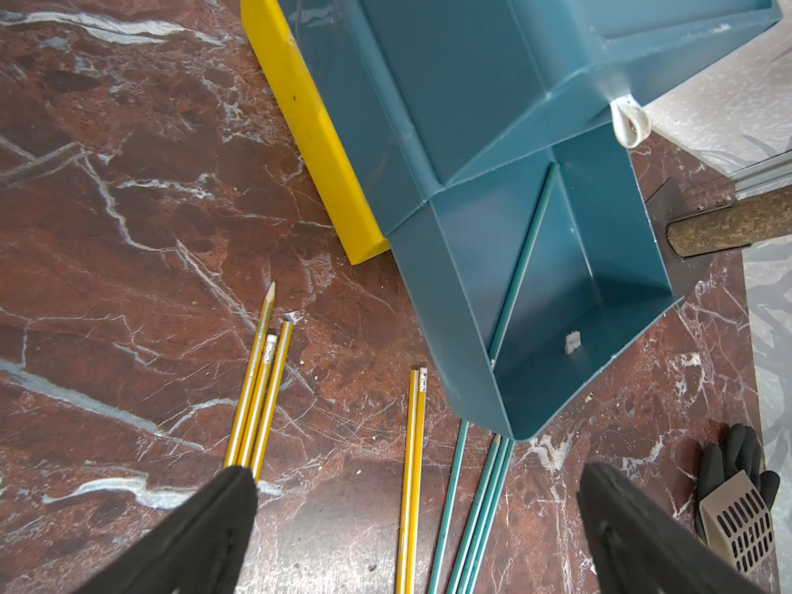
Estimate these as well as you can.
How far to go forward till I'm level with the yellow pencil at (268, 298), in millimetres? Leave out the unit. 159
teleop check: sideways distance from claw to the yellow pencil at (268, 298), in millimetres? left 109
